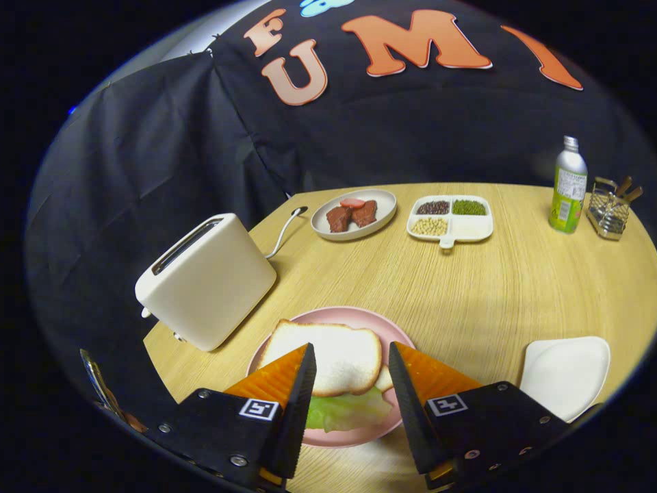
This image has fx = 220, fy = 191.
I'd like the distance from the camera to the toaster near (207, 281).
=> About 29.0 cm
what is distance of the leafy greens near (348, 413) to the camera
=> About 15.3 cm
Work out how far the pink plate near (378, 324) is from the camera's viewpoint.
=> About 23.8 cm
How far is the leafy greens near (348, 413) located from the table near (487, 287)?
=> About 24.6 cm
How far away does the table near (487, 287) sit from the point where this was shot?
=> About 24.0 cm
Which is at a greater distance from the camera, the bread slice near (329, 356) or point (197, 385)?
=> Point (197, 385)
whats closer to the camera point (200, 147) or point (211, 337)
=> Point (211, 337)
